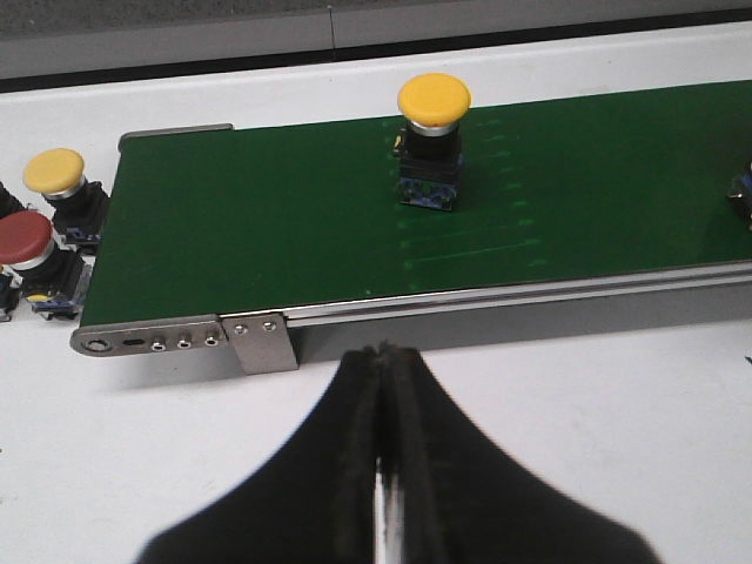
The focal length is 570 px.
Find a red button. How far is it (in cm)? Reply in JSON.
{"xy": [25, 229], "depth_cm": 34.4}
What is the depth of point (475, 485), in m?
0.069
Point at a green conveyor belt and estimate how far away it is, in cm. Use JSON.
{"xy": [273, 217], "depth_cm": 35.4}
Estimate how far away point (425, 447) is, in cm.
7.9
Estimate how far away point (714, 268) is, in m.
0.321
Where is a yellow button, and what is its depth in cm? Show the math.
Location: (435, 100)
Edges: (398, 99), (470, 99)
Apparent span = 470 - 398 = 72 px
True span ≈ 3.7 cm
Depth = focal length · true span / apparent span = 570 · 3.7 / 72 = 29.3 cm
